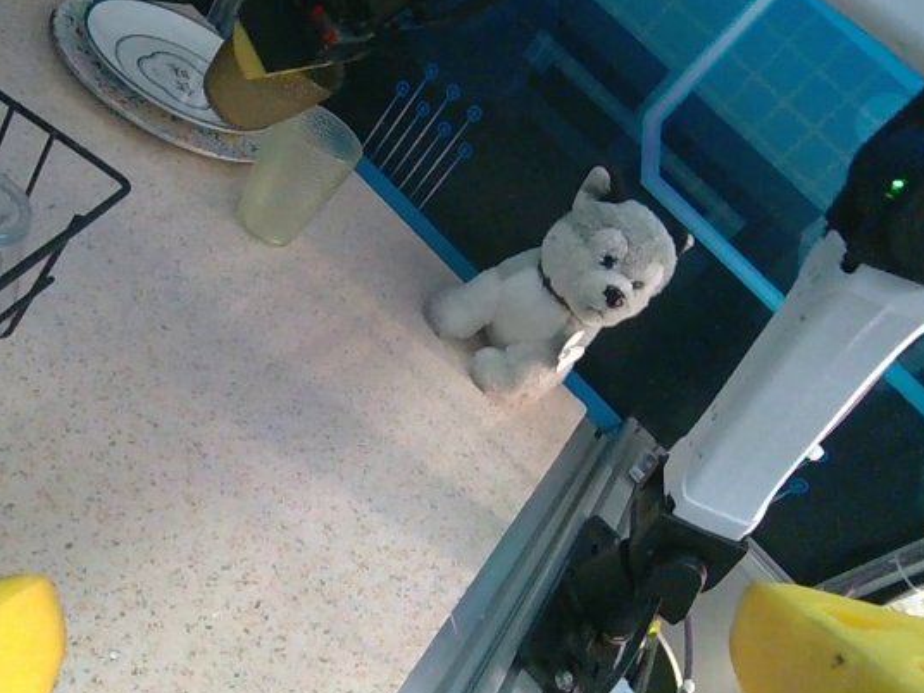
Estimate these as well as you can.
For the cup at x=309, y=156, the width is 3 inches.
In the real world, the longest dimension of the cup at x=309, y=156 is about 5 inches.
